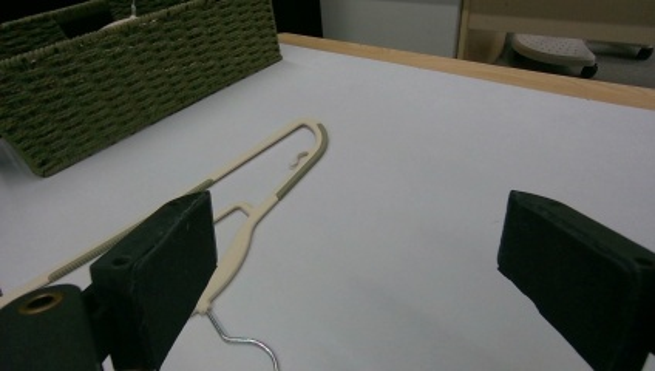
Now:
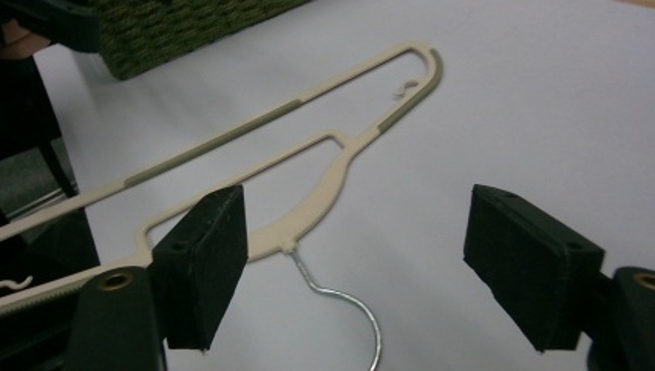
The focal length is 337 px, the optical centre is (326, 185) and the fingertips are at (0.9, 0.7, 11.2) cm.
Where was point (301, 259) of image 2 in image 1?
[215, 316]
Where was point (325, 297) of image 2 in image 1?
[236, 346]
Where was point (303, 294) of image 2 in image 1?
[217, 346]
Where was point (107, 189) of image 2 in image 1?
[31, 286]
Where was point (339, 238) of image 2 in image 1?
[247, 294]
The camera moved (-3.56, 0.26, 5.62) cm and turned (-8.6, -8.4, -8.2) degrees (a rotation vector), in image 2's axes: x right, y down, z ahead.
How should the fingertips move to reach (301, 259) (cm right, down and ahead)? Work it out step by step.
Match in image 1: (215, 316)
Lens distortion: small
With the camera's turn undone = (215, 316) rotated by (8.6, 8.4, 8.2) degrees = (258, 245)
Parallax in x = 258 - 301 = -43 px
Pixels from centre = 258 - 326 = -68 px
Depth = (focal length * move right - pixels from centre * move ahead) / parallax = (337 * (-3.56) - (-68) * 5.62) / (-43) = (-1199.72 - (-382.16)) / (-43) = -817.56 / (-43) = 19.0 cm
Right of the camera = (x - centre x) * depth / focal length = (301 - 326) * 19.0 / 337 = -1.4 cm
Down from the camera = (y - centre y) * depth / focal length = (259 - 185) * 19.0 / 337 = 4.2 cm
Offset = (right, down, depth) - fingertips = (-1.4, 4.2, 19.0) - (0.9, 0.7, 11.2) = (-2.3, 3.5, 7.8) cm
Would closing now pinch that exact spot? no
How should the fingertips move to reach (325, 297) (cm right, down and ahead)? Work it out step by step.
Match in image 1: (236, 346)
Lens distortion: small
With the camera's turn undone = (236, 346) rotated by (8.6, 8.4, 8.2) degrees = (274, 274)
Parallax in x = 274 - 325 = -51 px
Pixels from centre = 274 - 326 = -52 px
Depth = (focal length * move right - pixels from centre * move ahead) / parallax = (337 * (-3.56) - (-52) * 5.62) / (-51) = (-1199.72 - (-292.24)) / (-51) = -907.48 / (-51) = 17.8 cm
Right of the camera = (x - centre x) * depth / focal length = (325 - 326) * 17.8 / 337 = -0.1 cm
Down from the camera = (y - centre y) * depth / focal length = (297 - 185) * 17.8 / 337 = 5.9 cm
Offset = (right, down, depth) - fingertips = (-0.1, 5.9, 17.8) - (0.9, 0.7, 11.2) = (-1.0, 5.2, 6.6) cm
Would closing now pinch that exact spot? no
